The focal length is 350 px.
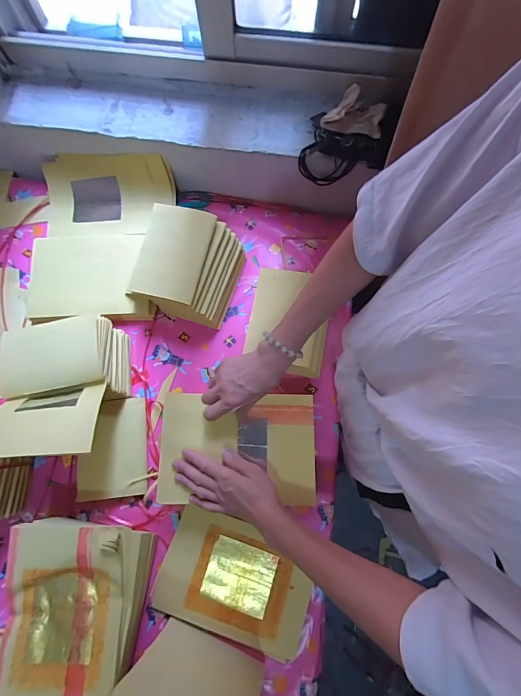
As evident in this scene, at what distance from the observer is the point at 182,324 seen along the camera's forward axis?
2.172 feet

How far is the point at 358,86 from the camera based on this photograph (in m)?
0.543

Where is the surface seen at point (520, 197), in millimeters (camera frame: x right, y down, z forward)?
(163, -94, 217)

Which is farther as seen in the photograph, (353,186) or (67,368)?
(353,186)

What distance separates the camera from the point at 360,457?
19.03 inches

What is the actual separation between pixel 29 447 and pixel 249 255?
48.6 centimetres

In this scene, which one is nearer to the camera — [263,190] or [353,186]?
[353,186]

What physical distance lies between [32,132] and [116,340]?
0.423 meters

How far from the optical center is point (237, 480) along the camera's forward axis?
0.469 metres

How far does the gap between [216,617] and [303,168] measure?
74.6 centimetres

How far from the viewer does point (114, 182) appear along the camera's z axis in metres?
0.680

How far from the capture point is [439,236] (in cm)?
28.5

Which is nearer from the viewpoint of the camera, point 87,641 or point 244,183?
point 87,641

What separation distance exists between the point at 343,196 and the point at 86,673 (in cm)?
82.6

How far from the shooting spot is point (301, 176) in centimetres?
63.2

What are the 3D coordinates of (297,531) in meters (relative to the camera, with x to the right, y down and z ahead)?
(0.044, 0.220, 0.414)

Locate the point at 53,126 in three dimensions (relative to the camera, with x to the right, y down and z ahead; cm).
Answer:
(-37.3, -39.8, 62.2)

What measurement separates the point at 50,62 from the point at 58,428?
0.647m

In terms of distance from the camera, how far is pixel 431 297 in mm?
277

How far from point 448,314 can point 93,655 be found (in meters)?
0.586

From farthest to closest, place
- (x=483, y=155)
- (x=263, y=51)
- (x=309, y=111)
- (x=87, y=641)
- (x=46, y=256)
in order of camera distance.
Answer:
(x=46, y=256)
(x=309, y=111)
(x=263, y=51)
(x=87, y=641)
(x=483, y=155)

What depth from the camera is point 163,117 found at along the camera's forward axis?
0.618 m

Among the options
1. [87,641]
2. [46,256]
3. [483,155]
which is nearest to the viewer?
[483,155]
